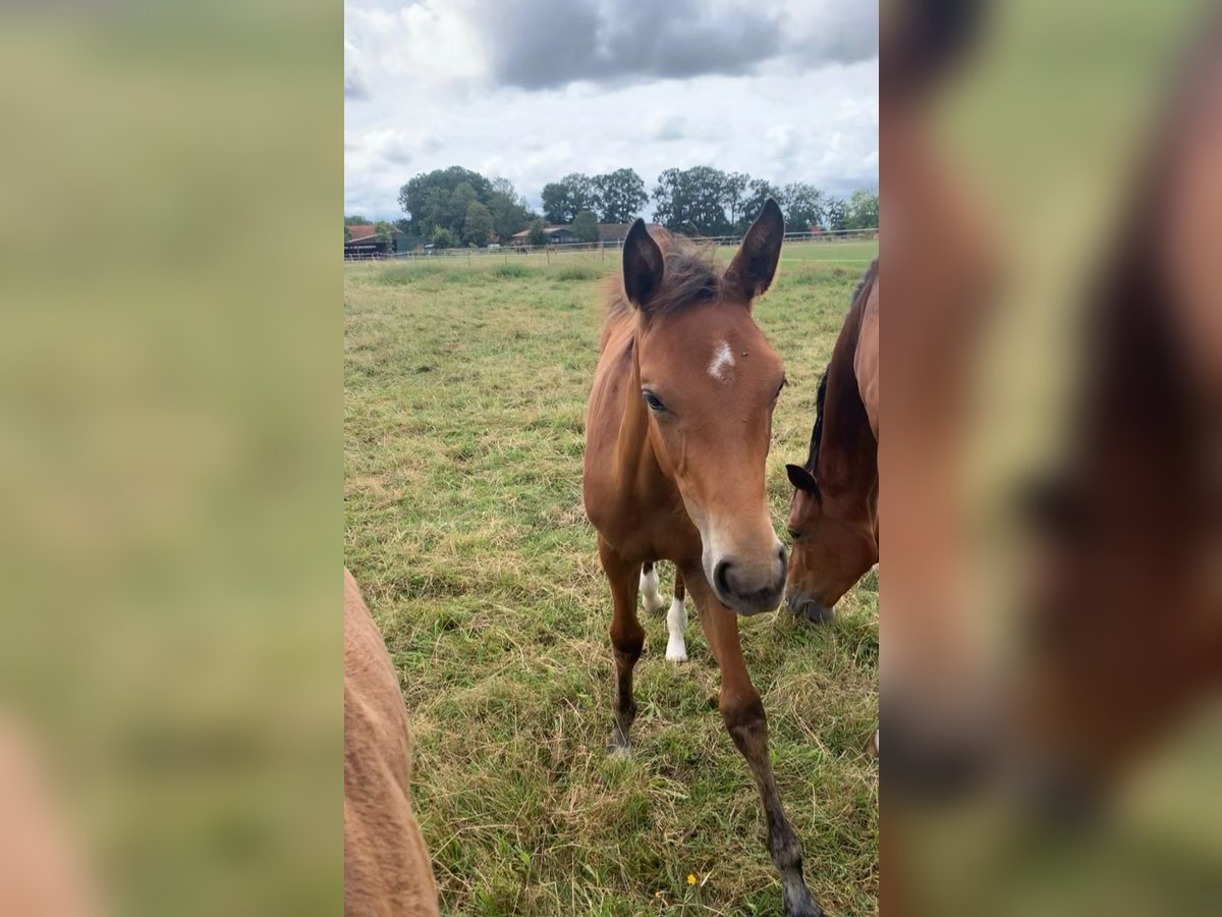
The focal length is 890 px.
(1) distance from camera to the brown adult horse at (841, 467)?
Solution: 240.9 cm
